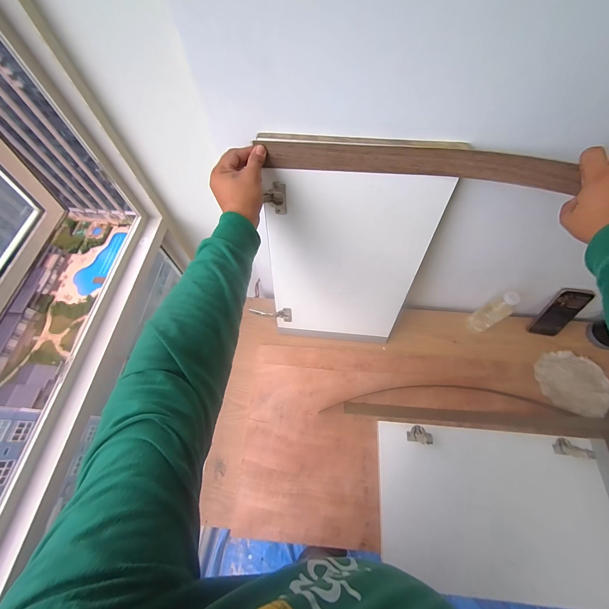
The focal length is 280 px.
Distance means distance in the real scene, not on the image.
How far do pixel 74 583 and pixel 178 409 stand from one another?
0.125 metres

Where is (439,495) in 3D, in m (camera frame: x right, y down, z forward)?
(0.307, 0.434, 0.636)

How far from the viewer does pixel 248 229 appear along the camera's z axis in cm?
40.1

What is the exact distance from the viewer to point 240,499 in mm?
662

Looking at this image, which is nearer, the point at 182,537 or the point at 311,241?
the point at 182,537

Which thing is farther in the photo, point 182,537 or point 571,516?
point 571,516

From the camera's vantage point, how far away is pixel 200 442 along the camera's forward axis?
279 millimetres

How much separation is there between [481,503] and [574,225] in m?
0.609

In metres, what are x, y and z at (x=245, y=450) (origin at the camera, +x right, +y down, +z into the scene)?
(-0.150, 0.370, 0.706)

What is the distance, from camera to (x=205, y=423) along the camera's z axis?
300mm

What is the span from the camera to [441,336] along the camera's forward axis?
2.736 ft

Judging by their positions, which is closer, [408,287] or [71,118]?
[71,118]

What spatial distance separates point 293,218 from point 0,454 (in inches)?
28.72

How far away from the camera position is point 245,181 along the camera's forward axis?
40.2 centimetres

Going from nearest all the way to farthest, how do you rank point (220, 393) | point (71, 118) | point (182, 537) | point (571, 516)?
1. point (182, 537)
2. point (220, 393)
3. point (71, 118)
4. point (571, 516)

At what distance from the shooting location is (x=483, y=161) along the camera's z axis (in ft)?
1.354

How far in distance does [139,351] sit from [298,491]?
563mm

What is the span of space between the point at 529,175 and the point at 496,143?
798 mm

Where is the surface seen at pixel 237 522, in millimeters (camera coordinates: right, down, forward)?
(-153, 500, 641)

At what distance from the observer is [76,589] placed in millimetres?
157

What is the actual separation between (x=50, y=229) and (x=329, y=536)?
0.915 meters

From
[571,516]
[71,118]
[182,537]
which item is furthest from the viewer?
[571,516]

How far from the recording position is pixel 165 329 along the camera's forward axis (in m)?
0.312
